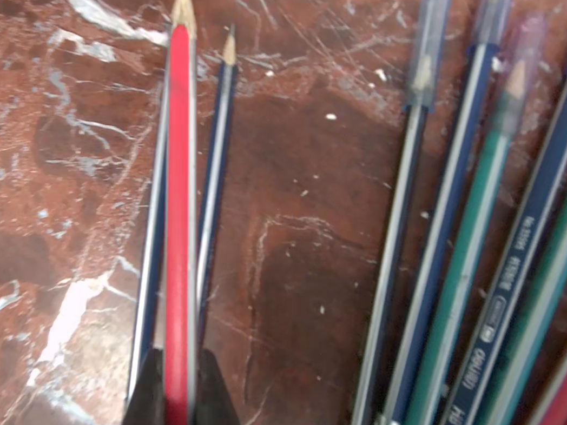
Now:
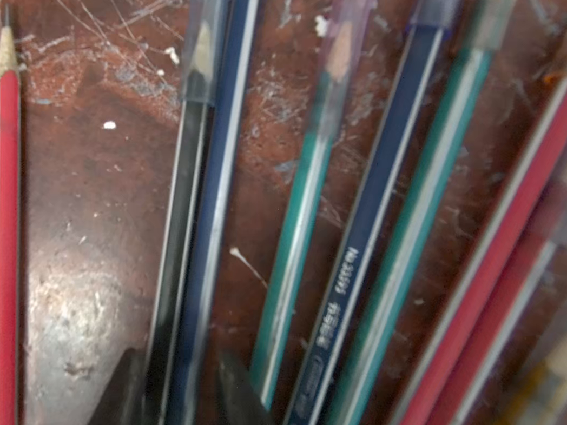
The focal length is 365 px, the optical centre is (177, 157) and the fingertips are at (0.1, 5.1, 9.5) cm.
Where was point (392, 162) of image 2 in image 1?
[559, 162]
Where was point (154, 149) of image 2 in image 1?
[363, 135]
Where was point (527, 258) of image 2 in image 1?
out of view
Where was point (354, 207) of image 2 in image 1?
[527, 192]
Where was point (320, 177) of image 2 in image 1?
[501, 165]
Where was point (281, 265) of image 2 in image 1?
[469, 224]
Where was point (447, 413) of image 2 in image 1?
out of view
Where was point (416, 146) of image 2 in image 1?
out of view
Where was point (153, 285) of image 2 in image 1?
[358, 232]
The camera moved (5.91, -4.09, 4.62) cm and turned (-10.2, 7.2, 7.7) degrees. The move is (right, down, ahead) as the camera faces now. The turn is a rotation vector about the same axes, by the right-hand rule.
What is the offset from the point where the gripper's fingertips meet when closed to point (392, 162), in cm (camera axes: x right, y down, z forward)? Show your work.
In image 1: (559, 162)
Lens distortion: small
Without the rotation = (559, 162) rotated by (10.2, -7.2, -7.7) degrees = (475, 55)
Disparity in y = 55 - 162 = -107 px
Pixels from centre = 55 - 157 = -102 px
Depth = (focal length · move down - pixels from centre · move ahead) / disparity = (365 · (-4.09) - (-102) · 4.62) / (-107) = (-1492.85 - (-471.24)) / (-107) = -1021.61 / (-107) = 9.5 cm
Right of the camera = (x - centre x) · depth / focal length = (392 - 177) · 9.5 / 365 = 5.6 cm
Down from the camera = (y - centre y) · depth / focal length = (162 - 157) · 9.5 / 365 = 0.1 cm
Offset = (right, down, depth) - fingertips = (5.6, 0.1, 9.5) - (0.1, 5.1, 9.5) = (5.5, -5.0, 0.0) cm
If I closed now, would that point be between the fingertips? no
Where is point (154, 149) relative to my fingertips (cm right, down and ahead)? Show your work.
In image 1: (363, 135)
Lens distortion: small
Without the rotation = (363, 135) rotated by (10.2, -7.2, -7.7) degrees = (305, 50)
Disparity in x = 305 - 154 = 151 px
Pixels from centre = 305 - 177 = 128 px
Depth = (focal length · move right - pixels from centre · move ahead) / disparity = (365 · 5.91 - 128 · 4.62) / 151 = (2157.15 - 591.36) / 151 = 1565.79 / 151 = 10.4 cm
Right of the camera = (x - centre x) · depth / focal length = (154 - 177) · 10.4 / 365 = -0.7 cm
Down from the camera = (y - centre y) · depth / focal length = (149 - 157) · 10.4 / 365 = -0.2 cm
Offset = (right, down, depth) - fingertips = (-0.7, -0.2, 10.4) - (0.1, 5.1, 9.5) = (-0.8, -5.3, 0.9) cm
If I closed now, would that point be between the fingertips? no
